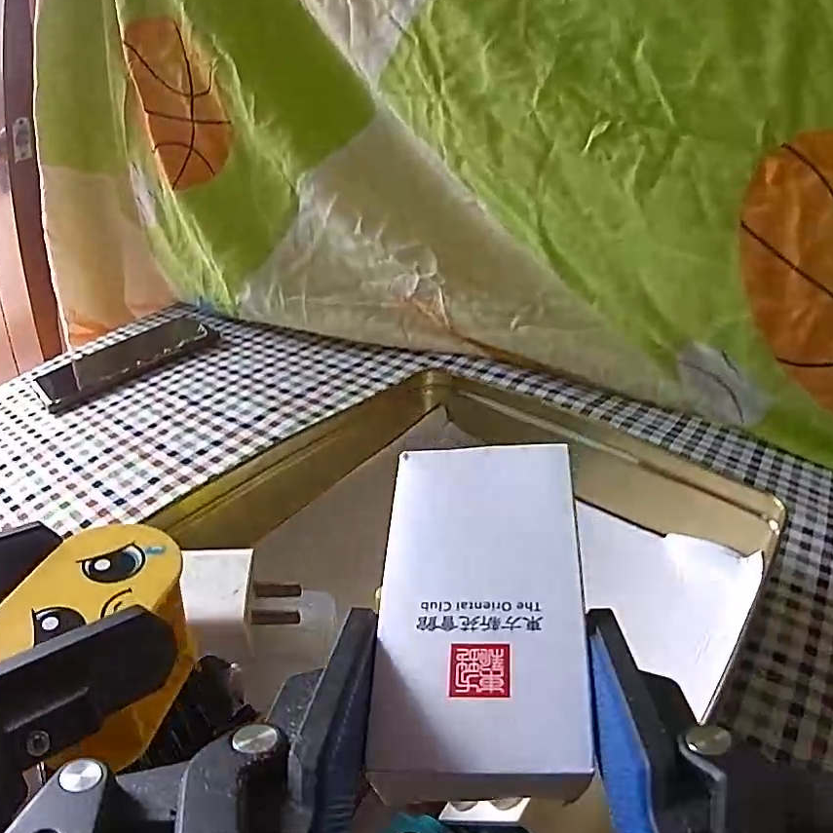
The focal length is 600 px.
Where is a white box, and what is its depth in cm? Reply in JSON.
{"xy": [484, 628], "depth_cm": 10.8}
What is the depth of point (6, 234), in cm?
52.4
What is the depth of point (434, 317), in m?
0.417
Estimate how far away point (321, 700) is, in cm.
8.8
